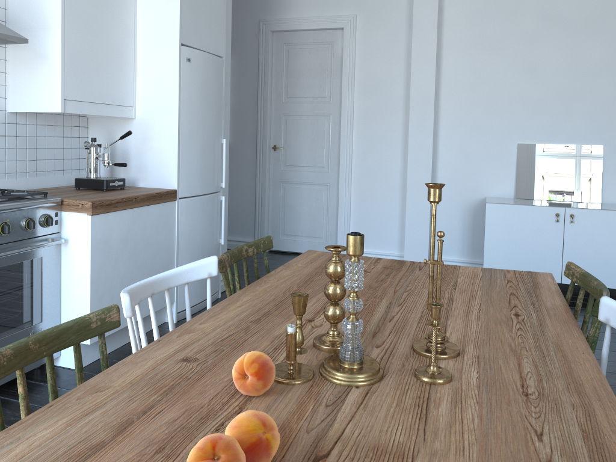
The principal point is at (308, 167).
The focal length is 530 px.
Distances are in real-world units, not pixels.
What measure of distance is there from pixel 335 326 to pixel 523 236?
349 centimetres

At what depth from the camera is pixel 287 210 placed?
565 centimetres

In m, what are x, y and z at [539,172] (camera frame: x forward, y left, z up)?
(4.77, -2.09, -0.05)

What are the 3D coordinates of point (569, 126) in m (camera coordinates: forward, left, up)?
(4.71, -2.32, 0.37)

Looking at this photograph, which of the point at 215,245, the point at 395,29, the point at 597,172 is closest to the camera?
the point at 215,245

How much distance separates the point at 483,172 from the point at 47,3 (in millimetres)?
3815

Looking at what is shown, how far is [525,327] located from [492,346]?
0.20 m

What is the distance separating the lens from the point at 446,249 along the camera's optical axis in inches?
200

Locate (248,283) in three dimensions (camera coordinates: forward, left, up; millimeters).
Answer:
(2007, 227, -436)

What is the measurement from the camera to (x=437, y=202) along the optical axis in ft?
4.16

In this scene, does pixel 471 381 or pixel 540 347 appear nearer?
pixel 471 381

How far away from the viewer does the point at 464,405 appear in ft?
3.36

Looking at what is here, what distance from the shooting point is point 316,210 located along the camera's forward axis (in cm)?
555

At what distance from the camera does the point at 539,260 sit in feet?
14.2

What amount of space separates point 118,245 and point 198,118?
1.07 m

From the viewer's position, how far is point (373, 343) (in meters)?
1.33

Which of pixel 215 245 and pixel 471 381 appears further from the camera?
pixel 215 245

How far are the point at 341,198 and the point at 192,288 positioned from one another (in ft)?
7.07

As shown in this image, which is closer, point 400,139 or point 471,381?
point 471,381

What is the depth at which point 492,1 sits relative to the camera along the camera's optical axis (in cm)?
487

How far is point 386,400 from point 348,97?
14.5 ft

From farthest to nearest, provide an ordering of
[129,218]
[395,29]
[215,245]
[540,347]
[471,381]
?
[395,29] > [215,245] > [129,218] > [540,347] > [471,381]

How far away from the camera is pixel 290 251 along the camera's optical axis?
5.88 meters
